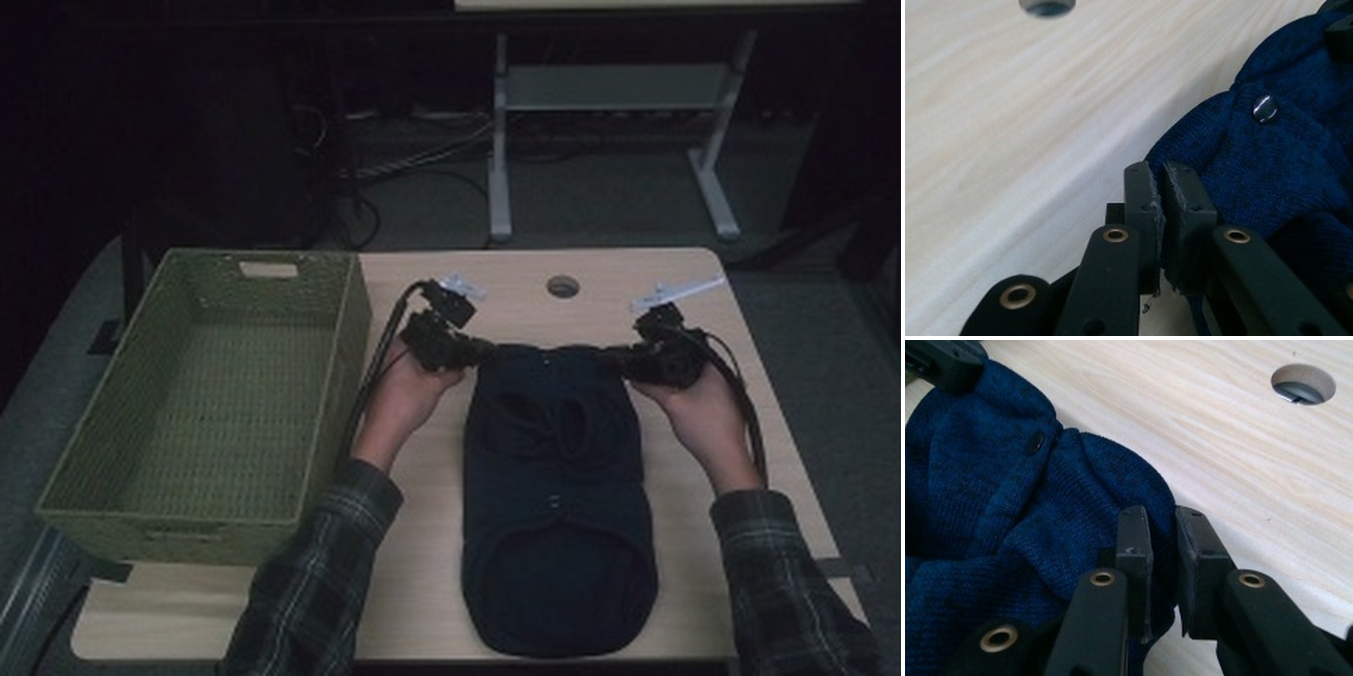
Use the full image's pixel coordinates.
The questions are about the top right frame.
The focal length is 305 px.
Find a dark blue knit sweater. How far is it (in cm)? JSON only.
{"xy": [1289, 161], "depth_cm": 10.3}
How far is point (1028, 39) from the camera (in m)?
0.247
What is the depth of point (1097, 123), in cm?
21.7
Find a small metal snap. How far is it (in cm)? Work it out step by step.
Location: (1265, 108)
Opposite edges: (1264, 96), (1264, 122)
Apparent size = 122 − 96 = 26 px
True size ≈ 1.0 cm
Depth = focal length × true size ÷ apparent size = 305 × 1.0 ÷ 26 = 11.7 cm
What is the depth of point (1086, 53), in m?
0.247
